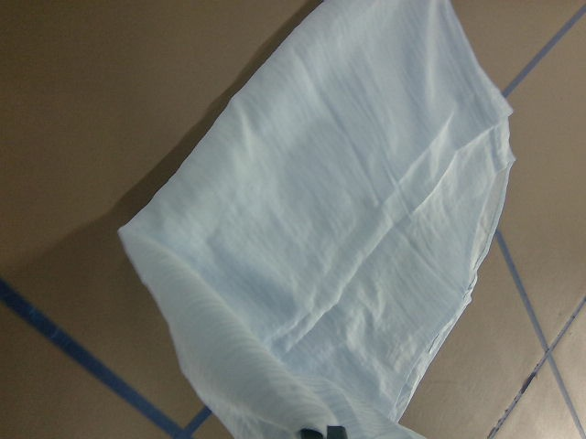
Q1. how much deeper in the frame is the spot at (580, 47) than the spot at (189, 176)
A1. 24.7 cm

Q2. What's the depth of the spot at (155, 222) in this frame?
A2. 30.8 cm

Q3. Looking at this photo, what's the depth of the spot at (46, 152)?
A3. 27.5 cm

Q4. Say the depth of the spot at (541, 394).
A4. 64.7 cm

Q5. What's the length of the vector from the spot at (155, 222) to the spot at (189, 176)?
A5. 4.3 cm

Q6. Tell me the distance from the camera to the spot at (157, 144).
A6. 30.7 cm

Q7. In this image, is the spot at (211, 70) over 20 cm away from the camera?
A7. yes

